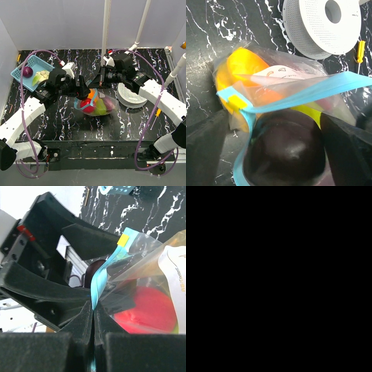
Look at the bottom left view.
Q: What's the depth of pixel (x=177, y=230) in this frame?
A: ~13.7 in
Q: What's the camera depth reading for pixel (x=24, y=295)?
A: ~5.1 in
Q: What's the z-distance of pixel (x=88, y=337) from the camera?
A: ~2.8 in
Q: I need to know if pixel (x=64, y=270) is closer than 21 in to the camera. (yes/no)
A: yes
